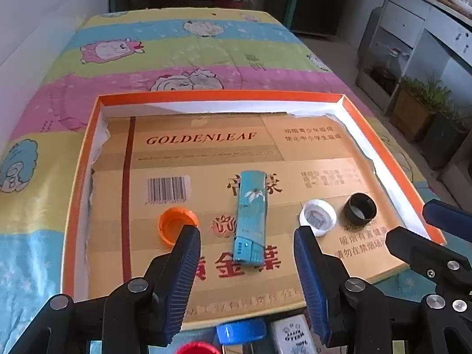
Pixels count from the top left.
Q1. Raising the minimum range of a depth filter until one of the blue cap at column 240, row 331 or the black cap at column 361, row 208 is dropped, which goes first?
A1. the blue cap

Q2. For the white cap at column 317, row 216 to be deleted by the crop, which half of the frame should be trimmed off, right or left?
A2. right

